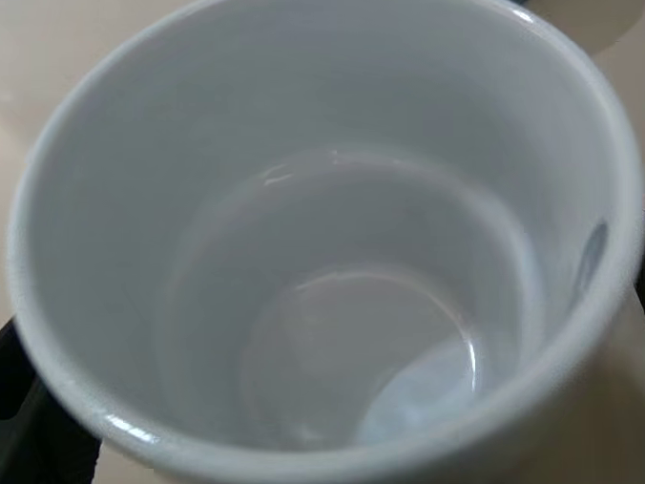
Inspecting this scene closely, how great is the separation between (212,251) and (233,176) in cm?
1.5

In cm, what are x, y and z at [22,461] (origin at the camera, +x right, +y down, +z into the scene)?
(-3.5, 2.6, 7.2)

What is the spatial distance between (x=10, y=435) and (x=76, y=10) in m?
0.217

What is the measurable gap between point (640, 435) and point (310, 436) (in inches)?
2.80

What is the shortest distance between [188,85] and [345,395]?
0.210 feet

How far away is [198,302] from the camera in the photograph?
0.114 m

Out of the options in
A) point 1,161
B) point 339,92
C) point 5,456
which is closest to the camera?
point 5,456

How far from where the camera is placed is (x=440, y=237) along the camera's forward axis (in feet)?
0.405

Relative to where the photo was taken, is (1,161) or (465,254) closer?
(465,254)

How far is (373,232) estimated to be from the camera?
0.420ft

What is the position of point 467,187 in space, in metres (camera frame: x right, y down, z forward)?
(0.027, -0.010, 0.114)

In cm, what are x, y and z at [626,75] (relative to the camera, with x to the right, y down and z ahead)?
(9.1, -5.0, 18.4)

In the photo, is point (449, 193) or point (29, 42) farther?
point (29, 42)

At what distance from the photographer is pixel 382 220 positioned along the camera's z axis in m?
0.126

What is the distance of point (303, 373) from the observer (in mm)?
124

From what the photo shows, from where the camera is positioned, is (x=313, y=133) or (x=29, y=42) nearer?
(x=313, y=133)

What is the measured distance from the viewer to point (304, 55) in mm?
107

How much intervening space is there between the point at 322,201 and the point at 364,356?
0.032 meters

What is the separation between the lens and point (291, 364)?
125 mm

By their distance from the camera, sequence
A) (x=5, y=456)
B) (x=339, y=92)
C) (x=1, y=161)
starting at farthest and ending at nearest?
1. (x=1, y=161)
2. (x=339, y=92)
3. (x=5, y=456)

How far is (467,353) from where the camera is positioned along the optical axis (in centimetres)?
12.2

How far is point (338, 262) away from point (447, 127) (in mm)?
38

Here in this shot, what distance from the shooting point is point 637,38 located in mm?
191
